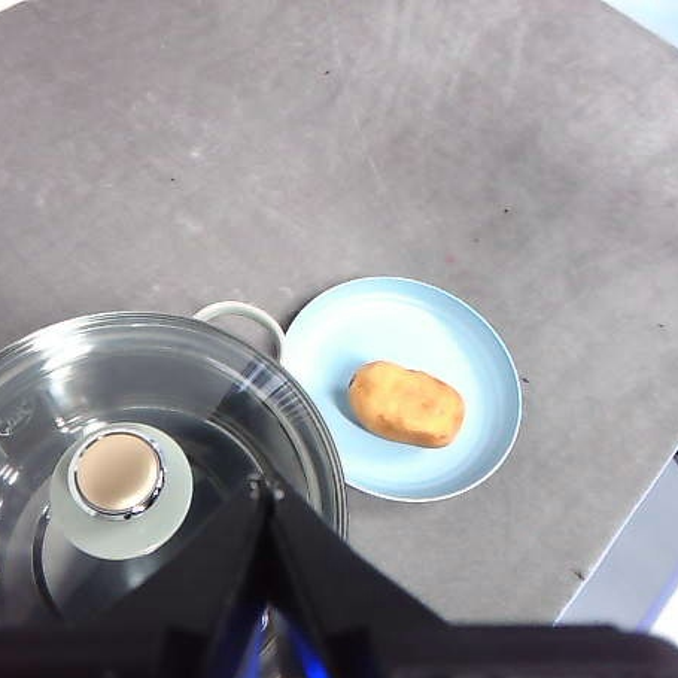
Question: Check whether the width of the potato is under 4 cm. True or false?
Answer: False

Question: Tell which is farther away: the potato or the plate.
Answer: The plate

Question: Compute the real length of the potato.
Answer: Roughly 8.8 cm

